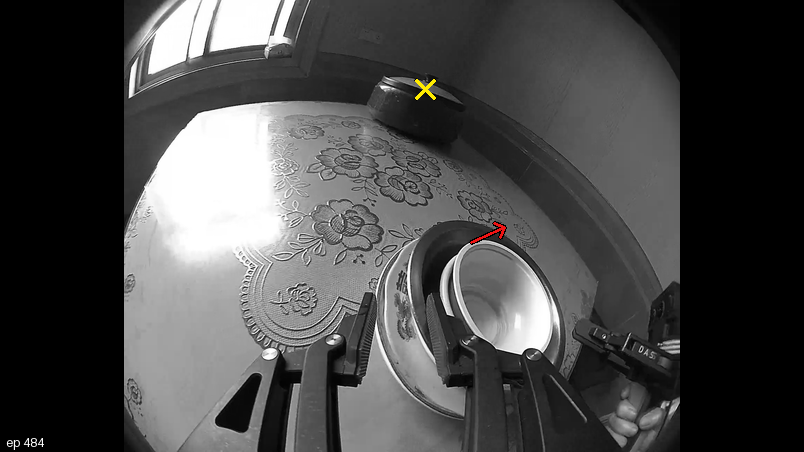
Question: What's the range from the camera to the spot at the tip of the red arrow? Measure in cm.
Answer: 40.1 centimeters

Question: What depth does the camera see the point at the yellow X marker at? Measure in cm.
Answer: 49.2 centimeters

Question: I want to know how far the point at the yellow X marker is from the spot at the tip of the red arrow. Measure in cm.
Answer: 43.5 centimeters

